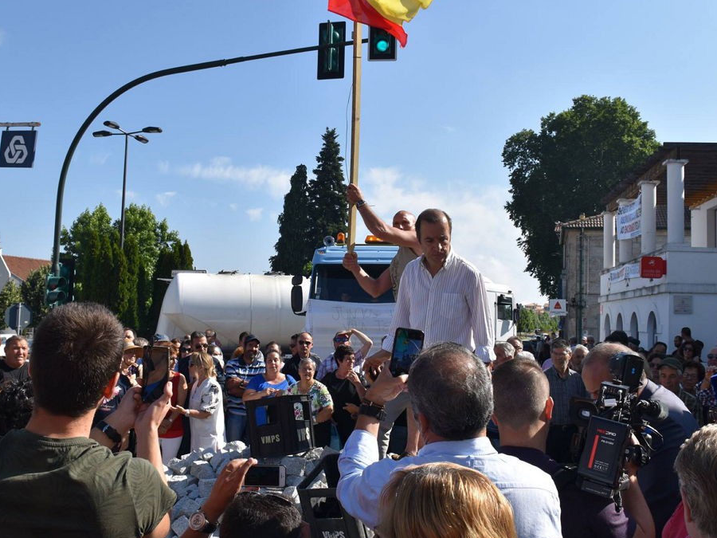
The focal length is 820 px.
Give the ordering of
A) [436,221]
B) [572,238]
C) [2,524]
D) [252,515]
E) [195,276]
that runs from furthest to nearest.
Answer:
[572,238] > [195,276] > [436,221] > [252,515] > [2,524]

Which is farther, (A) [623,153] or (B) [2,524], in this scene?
(A) [623,153]

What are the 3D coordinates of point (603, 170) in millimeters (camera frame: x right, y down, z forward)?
(15227, -6142, 51069)

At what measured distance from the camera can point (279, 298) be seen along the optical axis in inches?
1055

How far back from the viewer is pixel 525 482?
287 centimetres

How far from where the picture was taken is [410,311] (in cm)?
548

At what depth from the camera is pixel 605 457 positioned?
10.6 ft

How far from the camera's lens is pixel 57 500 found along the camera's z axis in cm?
251

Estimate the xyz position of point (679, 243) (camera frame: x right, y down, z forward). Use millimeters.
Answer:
(9874, -786, 25343)

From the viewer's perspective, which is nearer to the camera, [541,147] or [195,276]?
[195,276]

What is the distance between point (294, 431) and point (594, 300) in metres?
50.9

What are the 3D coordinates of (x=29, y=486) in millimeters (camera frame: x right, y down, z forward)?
(-999, 661, 2513)

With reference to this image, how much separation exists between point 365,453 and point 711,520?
1234mm

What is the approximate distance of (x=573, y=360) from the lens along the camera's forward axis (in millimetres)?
11935

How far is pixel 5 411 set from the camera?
368cm

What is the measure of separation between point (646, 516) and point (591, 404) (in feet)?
1.68

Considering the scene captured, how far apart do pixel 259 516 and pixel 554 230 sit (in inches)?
1975

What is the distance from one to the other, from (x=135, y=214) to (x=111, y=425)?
68.1 meters

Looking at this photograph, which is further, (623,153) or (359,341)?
(623,153)

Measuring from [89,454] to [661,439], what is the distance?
2554mm

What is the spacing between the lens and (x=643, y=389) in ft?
16.3

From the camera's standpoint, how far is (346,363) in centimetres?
1004

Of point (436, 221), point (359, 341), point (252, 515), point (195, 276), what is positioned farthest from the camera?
point (195, 276)
